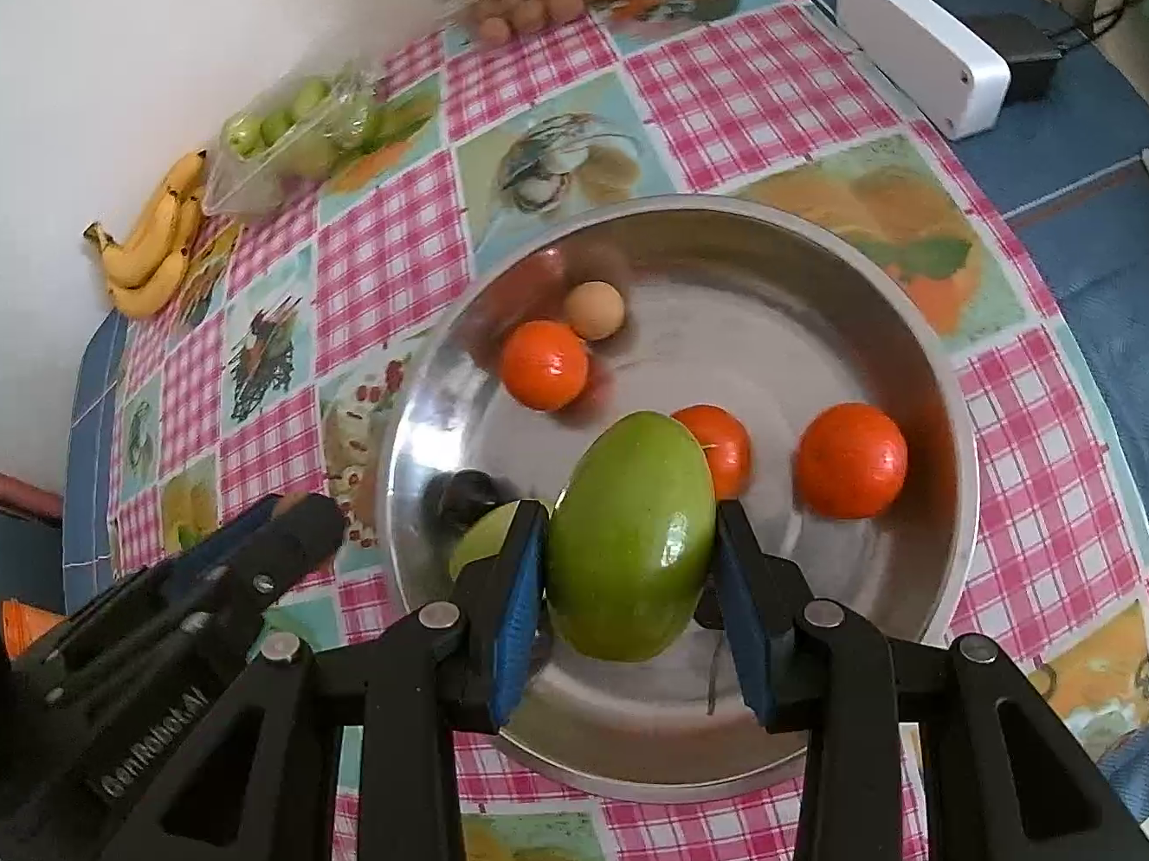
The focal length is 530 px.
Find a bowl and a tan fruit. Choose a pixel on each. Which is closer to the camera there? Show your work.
Bowl: pixel (800, 270), depth ~ 19.7 cm
Tan fruit: pixel (594, 309), depth ~ 22.0 cm
Depths: 19.7 < 22.0
Closer: bowl
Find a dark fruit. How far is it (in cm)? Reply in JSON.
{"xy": [462, 495], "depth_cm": 21.1}
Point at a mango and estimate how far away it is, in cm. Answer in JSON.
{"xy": [631, 538], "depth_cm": 10.2}
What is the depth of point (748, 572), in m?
0.09
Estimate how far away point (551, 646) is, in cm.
19.9
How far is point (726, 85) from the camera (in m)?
0.26
